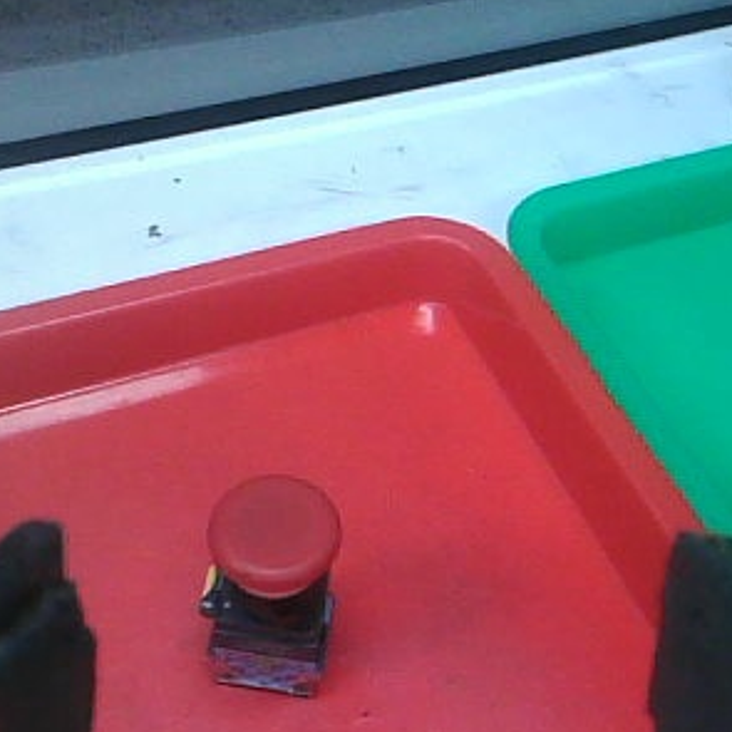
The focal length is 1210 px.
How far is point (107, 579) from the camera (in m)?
0.418
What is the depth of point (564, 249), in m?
0.541
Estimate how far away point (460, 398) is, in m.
0.488
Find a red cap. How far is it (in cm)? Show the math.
Position in the image: (274, 532)
Edge pixels: (230, 488), (318, 576)
Span in pixels = √((318 - 230)² + (576 - 488)²) = 124 px
Real span ≈ 3.7 cm
Distance = focal length · real span / span in pixels = 1210 · 3.7 / 124 = 36.1 cm
